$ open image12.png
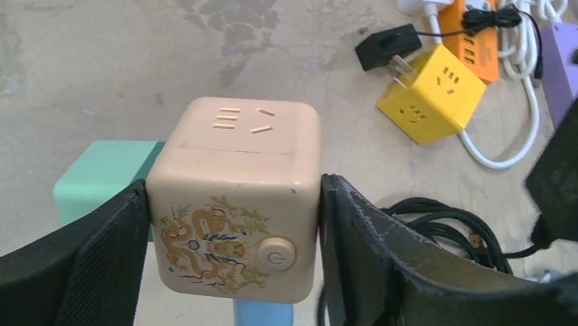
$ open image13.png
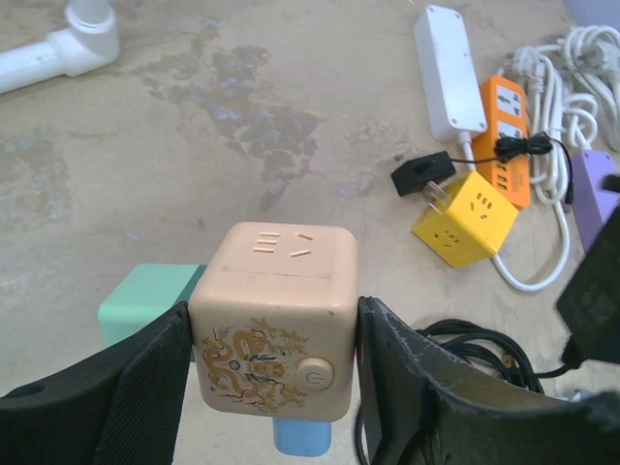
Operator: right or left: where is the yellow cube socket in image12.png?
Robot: Right
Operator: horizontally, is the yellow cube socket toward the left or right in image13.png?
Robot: Right
